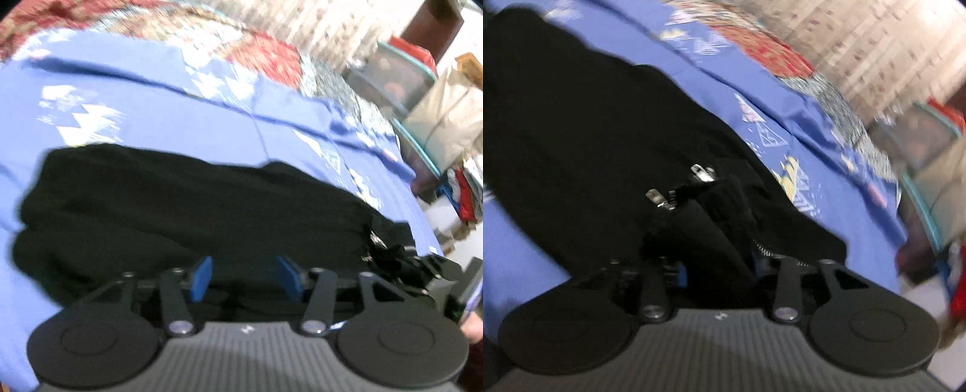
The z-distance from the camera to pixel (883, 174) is 24 in.
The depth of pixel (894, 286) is 13 in.
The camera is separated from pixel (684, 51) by 19 in.
